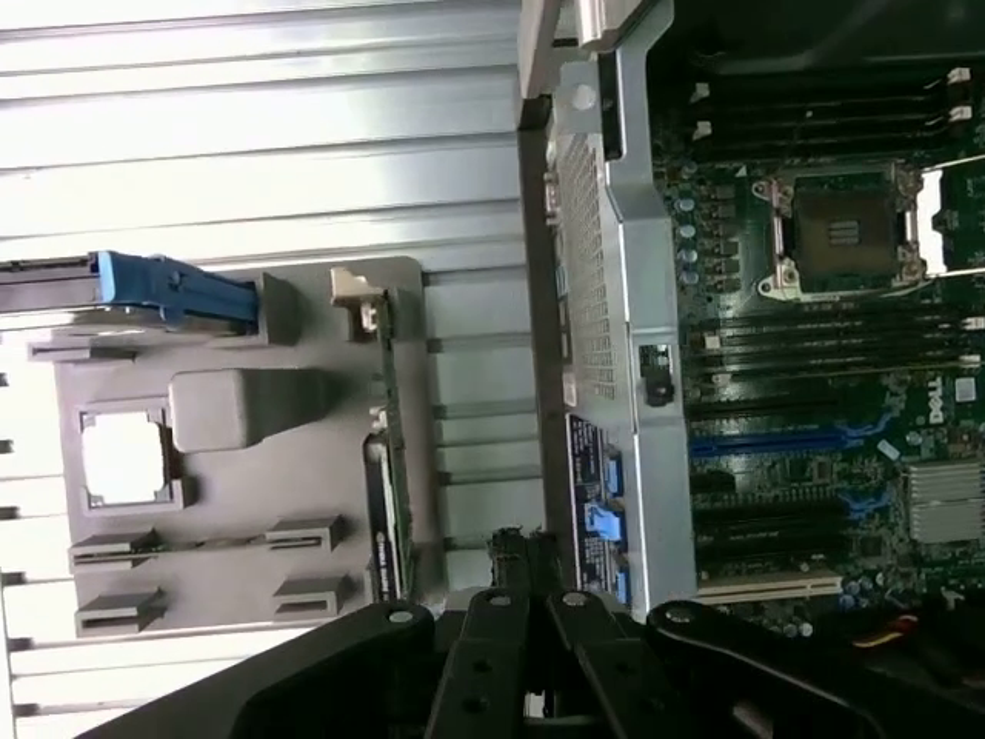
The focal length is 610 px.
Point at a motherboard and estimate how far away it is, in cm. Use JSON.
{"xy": [825, 193], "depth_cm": 34.1}
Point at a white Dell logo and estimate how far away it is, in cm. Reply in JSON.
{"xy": [934, 388], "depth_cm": 34.7}
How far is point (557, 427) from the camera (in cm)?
34.8
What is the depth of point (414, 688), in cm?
9.8
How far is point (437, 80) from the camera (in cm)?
35.7
